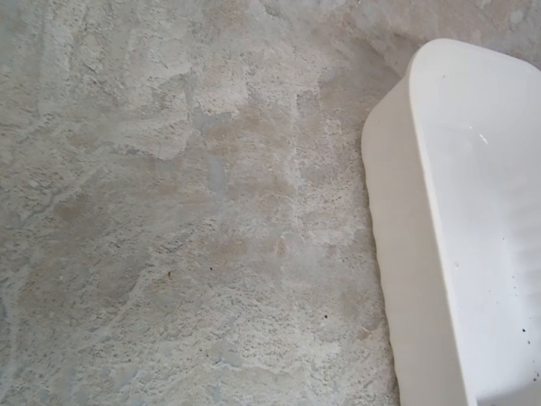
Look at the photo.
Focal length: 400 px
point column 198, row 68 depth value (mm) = 236
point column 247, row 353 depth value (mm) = 211
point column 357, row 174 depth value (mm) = 264
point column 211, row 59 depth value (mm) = 241
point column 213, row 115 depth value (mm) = 234
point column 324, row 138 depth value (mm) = 261
